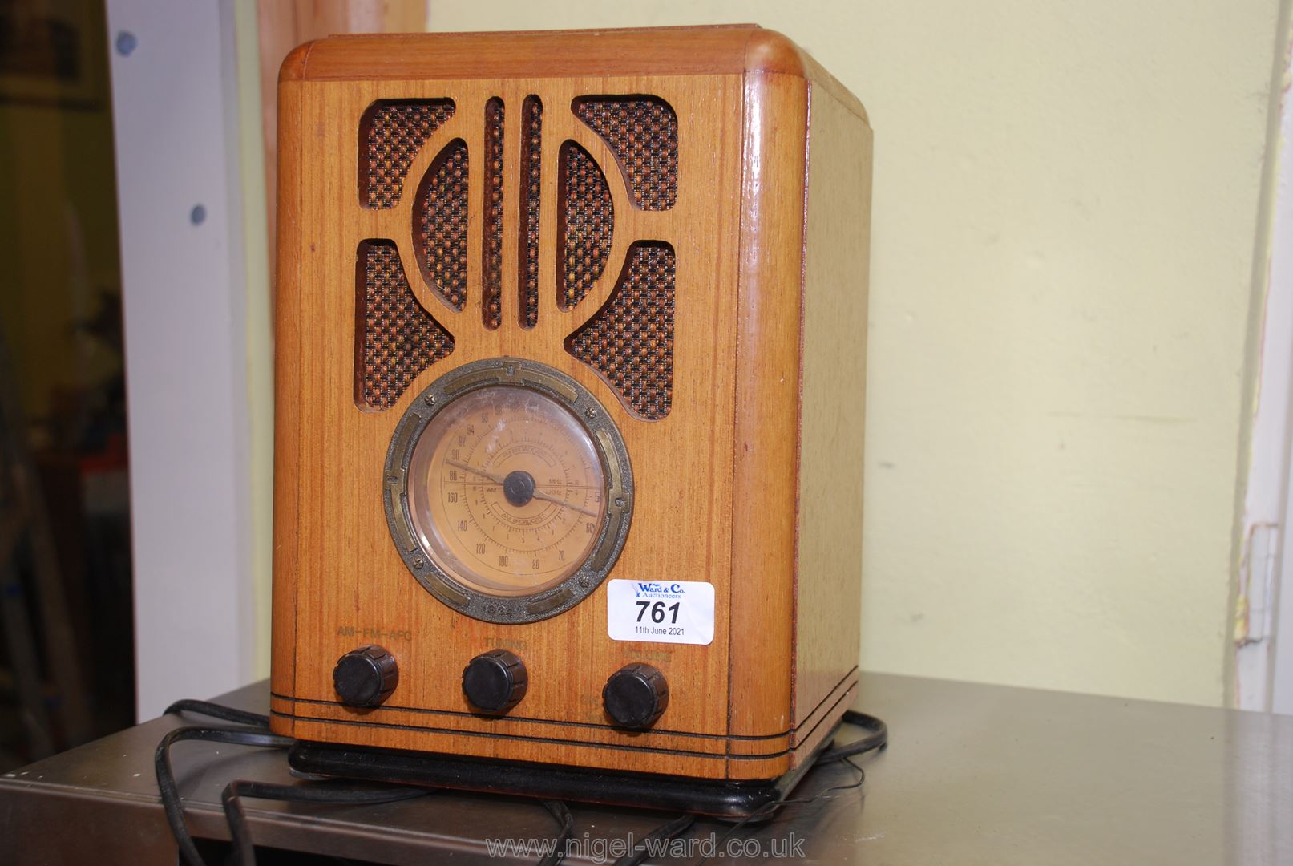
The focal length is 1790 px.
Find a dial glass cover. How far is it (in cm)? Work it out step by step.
Location: (506, 491)
Endpoints: (480, 388), (534, 592)
Size in pixels = √((534 − 480)² + (592 − 388)²) = 211 px
Physical size ≈ 8.1 cm
Distance = focal length × physical size / size in pixels = 1790 × 8.1 / 211 = 68.7 cm
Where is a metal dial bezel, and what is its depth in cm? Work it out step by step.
Location: (601, 446)
Endpoints: (487, 358), (531, 622)
Size in pixels = √((531 − 487)² + (622 − 358)²) = 268 px
Physical size ≈ 10.1 cm
Distance = focal length × physical size / size in pixels = 1790 × 10.1 / 268 = 67.5 cm
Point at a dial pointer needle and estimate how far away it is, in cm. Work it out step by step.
Location: (535, 492)
Endpoints: (445, 460), (596, 515)
Size in pixels = √((596 − 445)² + (515 − 460)²) = 161 px
Physical size ≈ 6.1 cm
Distance = focal length × physical size / size in pixels = 1790 × 6.1 / 161 = 67.8 cm
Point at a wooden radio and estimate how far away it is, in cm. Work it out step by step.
Location: (569, 409)
Endpoints: (569, 790), (575, 34)
Size in pixels = √((575 − 569)² + (790 − 34)²) = 756 px
Physical size ≈ 28.6 cm
Distance = focal length × physical size / size in pixels = 1790 × 28.6 / 756 = 67.7 cm
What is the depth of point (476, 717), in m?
0.682
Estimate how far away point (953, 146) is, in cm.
88.5
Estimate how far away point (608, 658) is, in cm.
66.7
